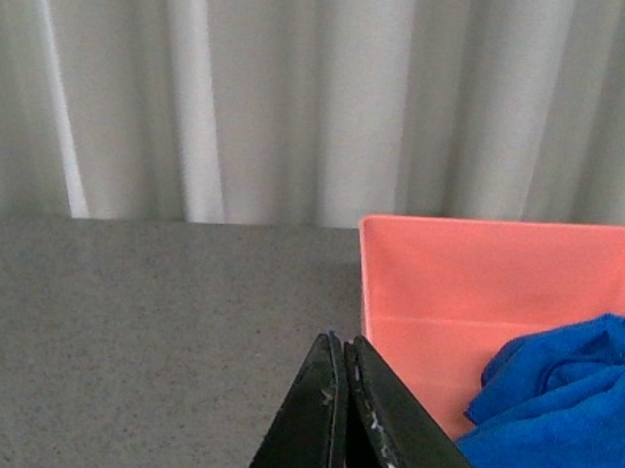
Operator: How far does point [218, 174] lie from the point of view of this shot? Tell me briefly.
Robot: Judging by eye, point [218, 174] is 27.5 inches from the camera.
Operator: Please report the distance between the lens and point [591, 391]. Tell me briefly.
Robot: The camera is separated from point [591, 391] by 15.2 inches.
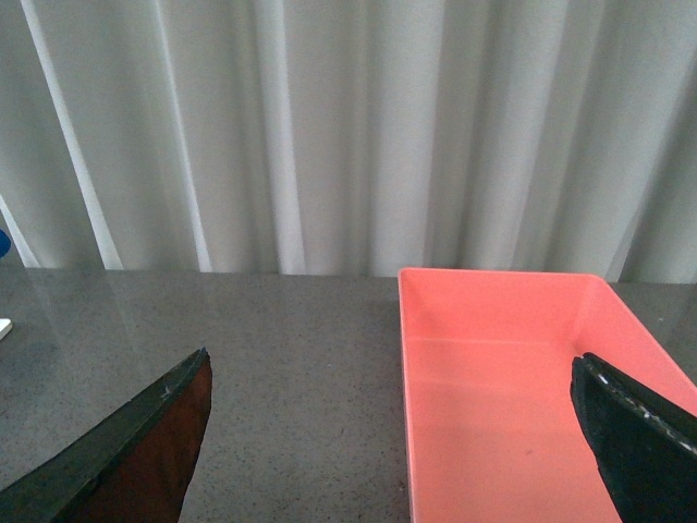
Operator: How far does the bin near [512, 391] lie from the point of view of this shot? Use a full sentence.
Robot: Judging by eye, the bin near [512, 391] is 19.2 inches from the camera.
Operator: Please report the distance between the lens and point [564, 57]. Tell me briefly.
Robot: The camera is separated from point [564, 57] by 21.0 inches.
